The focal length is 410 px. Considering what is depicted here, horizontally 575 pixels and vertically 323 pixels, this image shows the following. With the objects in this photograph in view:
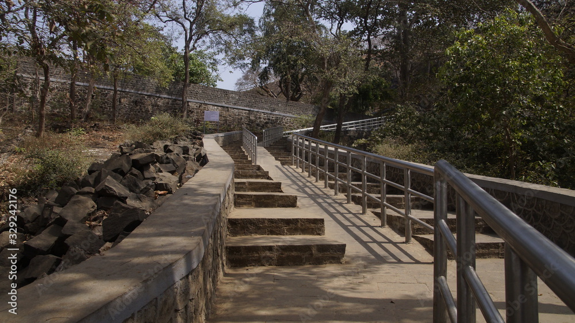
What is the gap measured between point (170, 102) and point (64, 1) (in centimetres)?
2069

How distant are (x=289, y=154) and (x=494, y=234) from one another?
32.7 feet

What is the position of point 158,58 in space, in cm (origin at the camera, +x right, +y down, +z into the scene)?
(-558, -446, 1792)

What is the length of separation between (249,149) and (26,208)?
7.64 m

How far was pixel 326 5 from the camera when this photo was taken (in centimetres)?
2209

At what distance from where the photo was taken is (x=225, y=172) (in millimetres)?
5523

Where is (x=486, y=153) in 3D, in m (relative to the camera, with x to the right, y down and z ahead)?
(4.39, -0.17, 9.15)

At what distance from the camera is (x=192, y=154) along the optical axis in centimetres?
891

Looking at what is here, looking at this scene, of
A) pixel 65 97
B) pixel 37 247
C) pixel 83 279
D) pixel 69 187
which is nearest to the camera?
pixel 83 279

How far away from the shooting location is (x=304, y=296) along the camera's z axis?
3.26 metres

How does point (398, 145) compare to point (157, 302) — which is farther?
point (398, 145)

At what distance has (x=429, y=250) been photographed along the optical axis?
15.2 feet

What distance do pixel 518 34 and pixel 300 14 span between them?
14.5 meters

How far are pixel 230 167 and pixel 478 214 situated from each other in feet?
16.3

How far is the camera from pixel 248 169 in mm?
9539

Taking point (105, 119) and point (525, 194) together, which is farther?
point (105, 119)

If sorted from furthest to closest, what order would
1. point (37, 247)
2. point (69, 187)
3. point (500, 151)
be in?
point (500, 151) → point (69, 187) → point (37, 247)

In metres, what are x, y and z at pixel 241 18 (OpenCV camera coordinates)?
(-2.56, -7.90, 22.91)

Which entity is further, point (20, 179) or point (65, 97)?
point (65, 97)

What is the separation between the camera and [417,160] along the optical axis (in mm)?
9727

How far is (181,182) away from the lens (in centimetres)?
634

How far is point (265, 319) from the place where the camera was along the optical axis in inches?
113

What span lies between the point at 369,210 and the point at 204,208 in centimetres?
368
